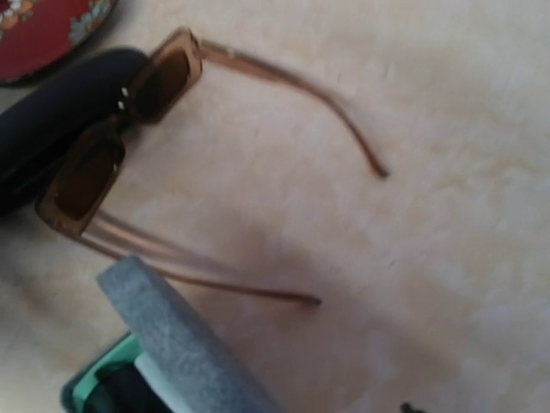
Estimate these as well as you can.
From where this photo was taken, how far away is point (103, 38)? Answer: Estimated at 32.3 cm.
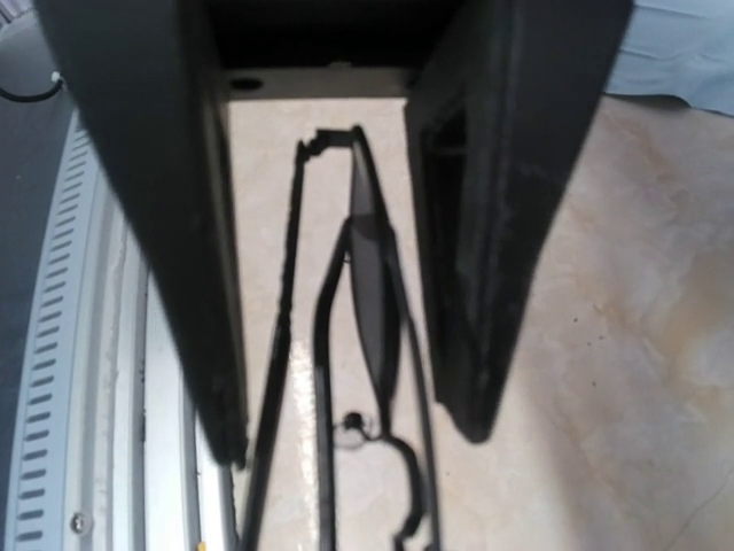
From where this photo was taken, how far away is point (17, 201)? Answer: Estimated at 40.4 cm.
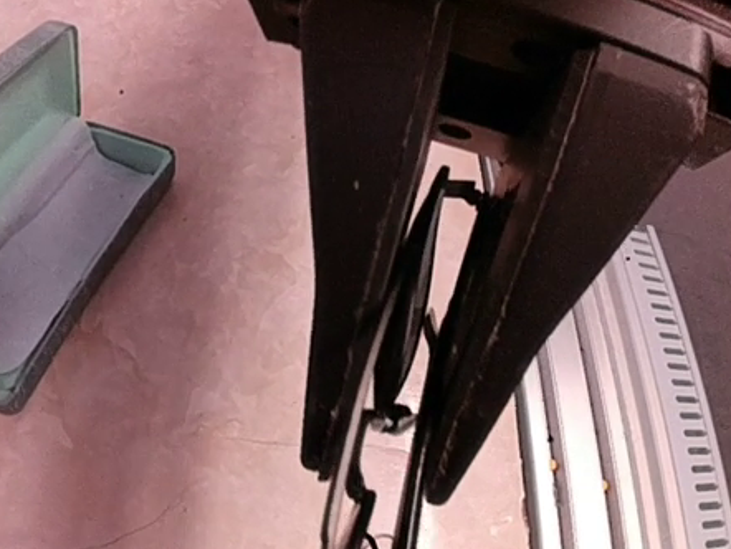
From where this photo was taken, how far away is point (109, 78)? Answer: Estimated at 34.8 cm.
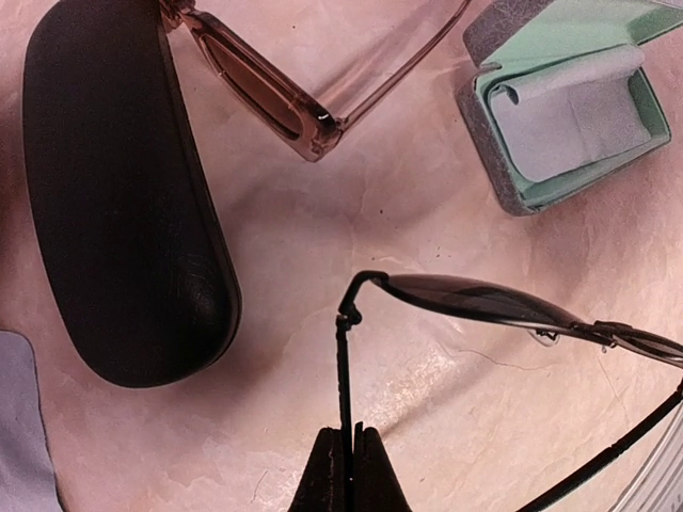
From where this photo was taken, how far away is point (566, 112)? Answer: Estimated at 17.0 cm.
